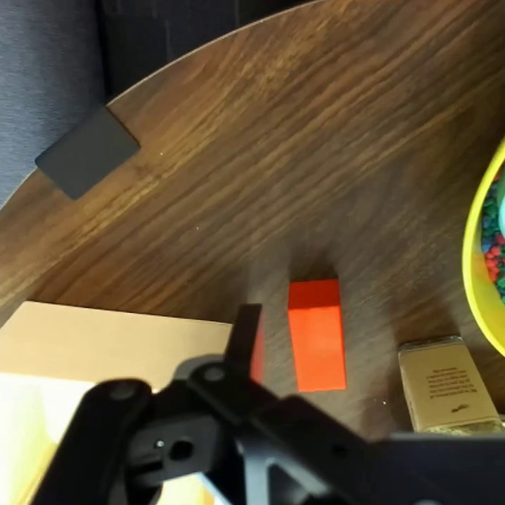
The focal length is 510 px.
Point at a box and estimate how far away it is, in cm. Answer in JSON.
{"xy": [448, 398], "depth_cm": 28.2}
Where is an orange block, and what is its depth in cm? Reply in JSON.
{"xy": [314, 297], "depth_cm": 28.5}
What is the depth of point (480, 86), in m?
0.250
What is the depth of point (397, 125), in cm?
25.8
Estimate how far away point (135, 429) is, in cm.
9.7
